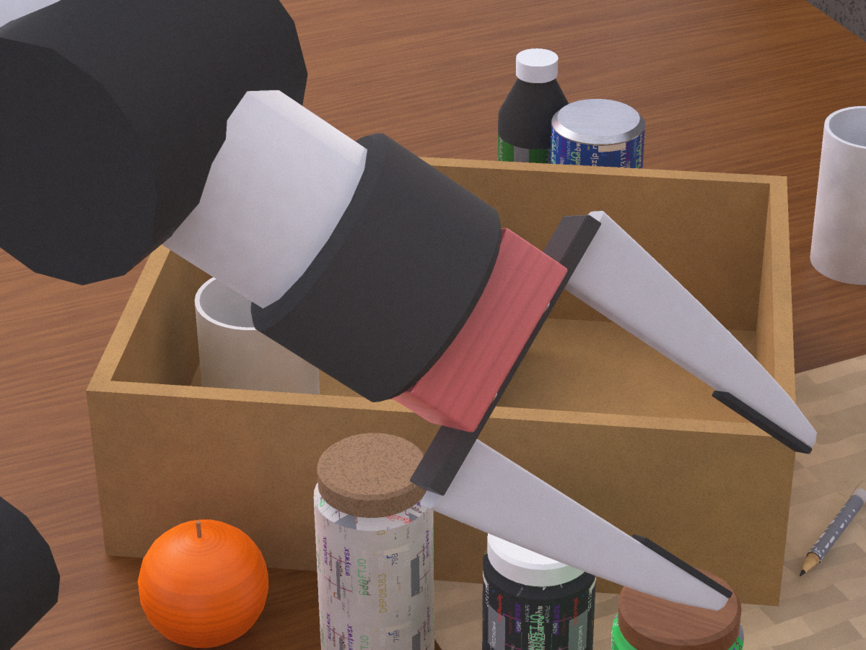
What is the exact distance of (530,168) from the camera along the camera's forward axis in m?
1.380

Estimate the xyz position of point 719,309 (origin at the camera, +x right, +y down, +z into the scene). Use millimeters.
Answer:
(199, -11, 1418)

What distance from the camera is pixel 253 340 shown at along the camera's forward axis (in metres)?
1.251

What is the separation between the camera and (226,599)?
3.677 feet

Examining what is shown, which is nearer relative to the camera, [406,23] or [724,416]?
[724,416]

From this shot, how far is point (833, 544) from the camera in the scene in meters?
1.224

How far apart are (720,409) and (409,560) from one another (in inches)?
13.34

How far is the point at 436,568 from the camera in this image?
3.939 feet

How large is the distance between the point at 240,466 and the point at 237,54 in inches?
23.01

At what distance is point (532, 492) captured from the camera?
26.52 inches

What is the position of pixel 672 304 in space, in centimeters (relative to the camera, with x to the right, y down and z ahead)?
(8.1, -0.7, 68.8)

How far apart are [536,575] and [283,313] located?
17.84 inches

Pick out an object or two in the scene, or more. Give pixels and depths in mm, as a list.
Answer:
- jar [373, 547]: 1068 mm

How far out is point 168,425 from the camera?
1.168 meters

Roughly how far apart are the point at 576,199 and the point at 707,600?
712 mm

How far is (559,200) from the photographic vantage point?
4.552 feet

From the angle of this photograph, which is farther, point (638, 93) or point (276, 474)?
point (638, 93)
